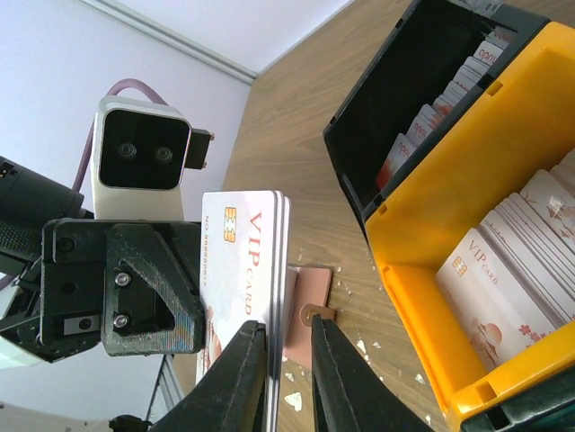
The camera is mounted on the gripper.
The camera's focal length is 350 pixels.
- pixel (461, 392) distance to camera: 151 millimeters
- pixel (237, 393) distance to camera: 60 millimeters
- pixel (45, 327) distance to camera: 173 millimeters
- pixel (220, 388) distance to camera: 60 millimeters
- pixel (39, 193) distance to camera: 226 millimeters
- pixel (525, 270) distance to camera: 195 millimeters
